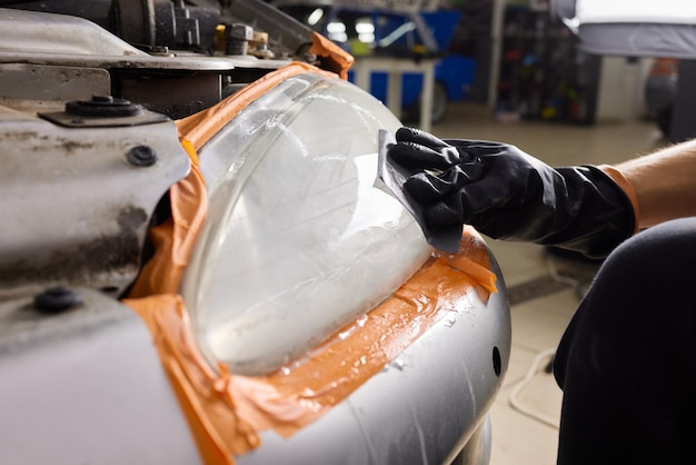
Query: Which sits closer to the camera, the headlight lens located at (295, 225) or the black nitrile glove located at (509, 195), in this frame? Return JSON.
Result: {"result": "headlight lens"}
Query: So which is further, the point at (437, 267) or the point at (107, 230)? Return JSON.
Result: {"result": "point at (437, 267)"}
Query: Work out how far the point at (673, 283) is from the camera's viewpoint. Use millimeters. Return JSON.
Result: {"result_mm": 856}
